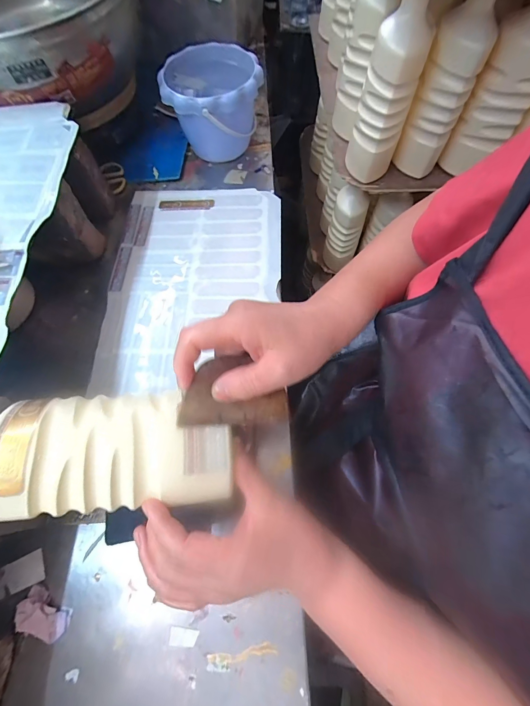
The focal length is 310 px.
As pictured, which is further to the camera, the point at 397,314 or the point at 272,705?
the point at 272,705

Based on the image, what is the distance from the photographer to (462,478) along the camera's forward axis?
0.196 meters

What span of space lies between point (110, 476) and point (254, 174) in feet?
1.743

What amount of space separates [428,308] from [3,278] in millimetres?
402

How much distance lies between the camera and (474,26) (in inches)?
14.04

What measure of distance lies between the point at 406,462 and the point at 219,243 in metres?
0.402

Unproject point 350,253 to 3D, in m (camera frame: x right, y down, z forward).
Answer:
(0.201, -0.234, 0.719)

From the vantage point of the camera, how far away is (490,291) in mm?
191

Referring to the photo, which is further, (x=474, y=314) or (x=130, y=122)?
(x=130, y=122)

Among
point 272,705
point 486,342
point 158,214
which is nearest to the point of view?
point 486,342

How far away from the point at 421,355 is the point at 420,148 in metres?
0.434

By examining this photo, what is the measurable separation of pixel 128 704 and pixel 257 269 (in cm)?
50.0

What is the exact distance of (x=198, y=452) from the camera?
0.238 m

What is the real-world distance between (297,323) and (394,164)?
0.474 meters

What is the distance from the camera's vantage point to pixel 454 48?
37.3 cm

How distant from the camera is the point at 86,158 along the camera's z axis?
0.445 meters

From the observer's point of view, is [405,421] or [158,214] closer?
[405,421]

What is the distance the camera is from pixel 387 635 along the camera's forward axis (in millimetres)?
225

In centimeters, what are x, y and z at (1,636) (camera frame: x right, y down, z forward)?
(-26.1, 28.2, 30.3)

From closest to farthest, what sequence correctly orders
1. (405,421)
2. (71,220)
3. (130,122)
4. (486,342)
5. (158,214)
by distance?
(486,342)
(405,421)
(71,220)
(158,214)
(130,122)

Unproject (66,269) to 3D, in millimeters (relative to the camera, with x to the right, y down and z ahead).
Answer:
(-301, -126, 464)

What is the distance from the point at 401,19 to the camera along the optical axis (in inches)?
13.61

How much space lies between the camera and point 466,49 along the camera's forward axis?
372 millimetres
